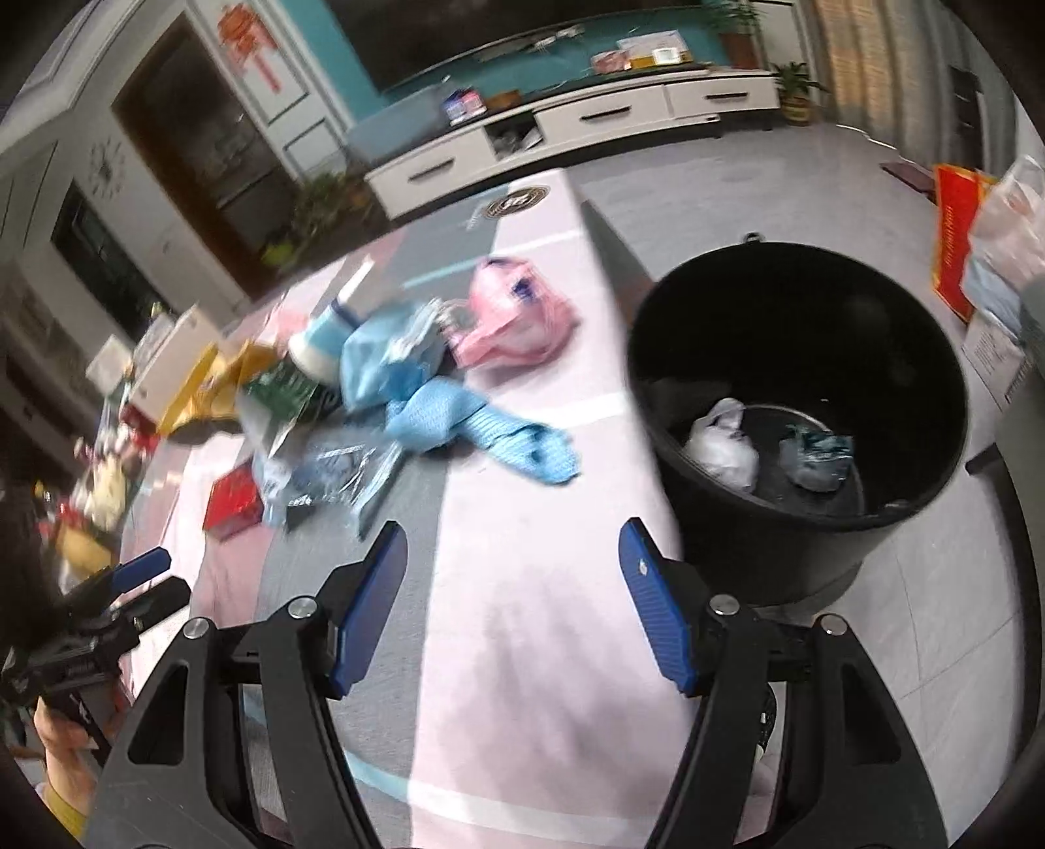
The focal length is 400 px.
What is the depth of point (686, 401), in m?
0.32
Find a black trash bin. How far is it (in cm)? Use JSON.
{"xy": [800, 331], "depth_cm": 26.3}
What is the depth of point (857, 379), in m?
0.23
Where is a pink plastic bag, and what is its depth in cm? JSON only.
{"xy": [524, 319], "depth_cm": 22.6}
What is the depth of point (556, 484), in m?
0.20
